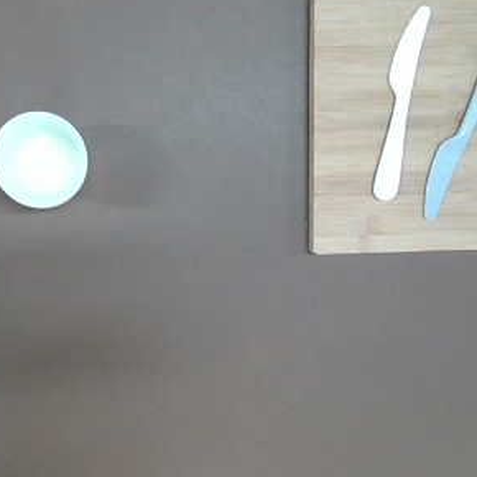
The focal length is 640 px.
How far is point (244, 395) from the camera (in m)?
0.624
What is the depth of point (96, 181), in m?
0.588
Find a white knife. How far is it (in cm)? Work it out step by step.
Pixel: (405, 56)
Edges: (381, 200), (415, 12)
Apparent size = sqrt((415 - 381)^2 + (200 - 12)^2) = 191 px
Physical size: about 16.7 cm
Distance from the camera = focal length * physical size / apparent size = 640 * 16.7 / 191 = 56.0 cm
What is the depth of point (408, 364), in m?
0.624
